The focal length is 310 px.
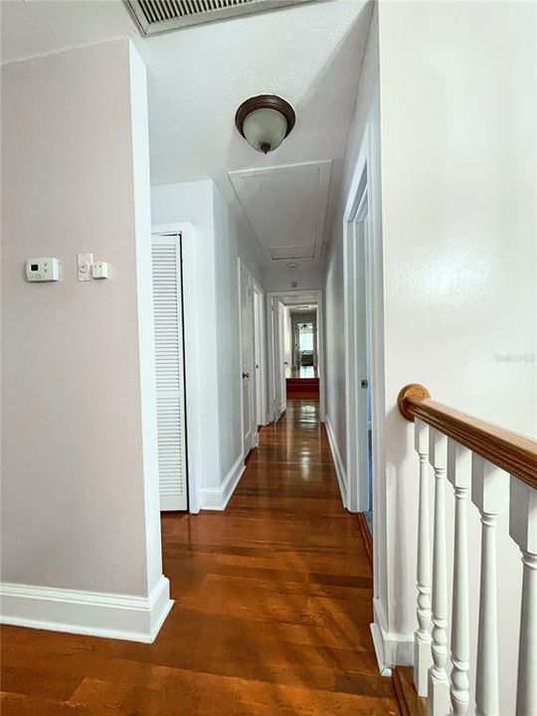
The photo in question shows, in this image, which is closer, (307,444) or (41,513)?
(41,513)

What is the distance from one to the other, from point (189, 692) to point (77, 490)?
823mm

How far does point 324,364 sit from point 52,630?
157 inches

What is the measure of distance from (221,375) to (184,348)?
1.11 feet

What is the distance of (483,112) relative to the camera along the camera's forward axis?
1.08m

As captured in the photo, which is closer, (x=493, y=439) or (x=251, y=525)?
(x=493, y=439)

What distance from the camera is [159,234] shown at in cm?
220

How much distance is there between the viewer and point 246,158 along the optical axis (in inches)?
77.4

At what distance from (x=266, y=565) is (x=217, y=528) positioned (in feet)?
1.59

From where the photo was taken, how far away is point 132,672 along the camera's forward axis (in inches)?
44.3

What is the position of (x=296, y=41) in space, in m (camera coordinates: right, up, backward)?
(0.11, 1.26, -1.25)

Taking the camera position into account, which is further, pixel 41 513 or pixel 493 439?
pixel 41 513

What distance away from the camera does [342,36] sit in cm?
123

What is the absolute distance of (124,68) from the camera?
124cm

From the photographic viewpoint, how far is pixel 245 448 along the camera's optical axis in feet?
10.4

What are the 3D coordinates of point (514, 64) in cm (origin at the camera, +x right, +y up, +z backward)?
(85, 101, -108)

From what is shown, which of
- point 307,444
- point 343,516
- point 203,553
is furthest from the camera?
point 307,444

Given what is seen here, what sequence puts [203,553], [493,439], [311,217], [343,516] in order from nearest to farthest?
[493,439]
[203,553]
[343,516]
[311,217]

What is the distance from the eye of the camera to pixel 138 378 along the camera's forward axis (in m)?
1.27

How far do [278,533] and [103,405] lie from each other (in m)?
1.35

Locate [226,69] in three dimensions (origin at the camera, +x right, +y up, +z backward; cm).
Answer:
(-18, 126, -136)

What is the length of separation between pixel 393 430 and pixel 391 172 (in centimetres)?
90

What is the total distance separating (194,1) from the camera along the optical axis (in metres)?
1.11
